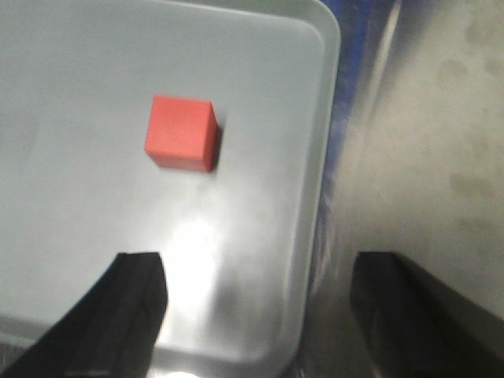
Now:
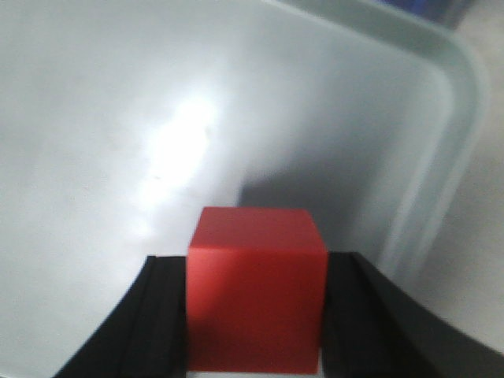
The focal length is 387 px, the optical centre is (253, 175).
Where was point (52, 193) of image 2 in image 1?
[53, 139]
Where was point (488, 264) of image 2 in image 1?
[384, 134]
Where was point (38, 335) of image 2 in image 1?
[45, 249]
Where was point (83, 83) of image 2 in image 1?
[73, 66]
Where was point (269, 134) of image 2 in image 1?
[202, 74]
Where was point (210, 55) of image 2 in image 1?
[155, 34]
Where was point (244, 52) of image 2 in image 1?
[177, 28]
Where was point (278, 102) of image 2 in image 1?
[205, 53]
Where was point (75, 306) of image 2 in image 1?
[73, 220]
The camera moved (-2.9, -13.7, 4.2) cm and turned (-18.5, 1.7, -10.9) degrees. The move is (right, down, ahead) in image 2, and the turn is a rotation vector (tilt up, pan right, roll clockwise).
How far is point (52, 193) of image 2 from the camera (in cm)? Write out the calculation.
Same point in image 1: (53, 139)
Lens distortion: small
Corrected for the turn = (53, 139) rotated by (18.5, -1.7, 10.9) degrees = (40, -42)
Parallax in y = -42 - 193 = -235 px
Pixels from centre = -42 - 175 = -217 px
Depth = (focal length × move down - pixels from centre × move ahead) / parallax = (387 × (-13.7) - (-217) × 4.2) / (-235) = (-5301.9 - (-911.4)) / (-235) = -4390.5 / (-235) = 18.7 cm
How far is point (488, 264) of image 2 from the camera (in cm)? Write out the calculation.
Same point in image 1: (384, 134)
Lens distortion: small
Corrected for the turn = (384, 134) rotated by (18.5, -1.7, 10.9) degrees = (399, 28)
Parallax in y = 28 - 264 = -236 px
Pixels from centre = 28 - 175 = -147 px
Depth = (focal length × move down - pixels from centre × move ahead) / parallax = (387 × (-13.7) - (-147) × 4.2) / (-236) = (-5301.9 - (-617.4)) / (-236) = -4684.5 / (-236) = 19.8 cm
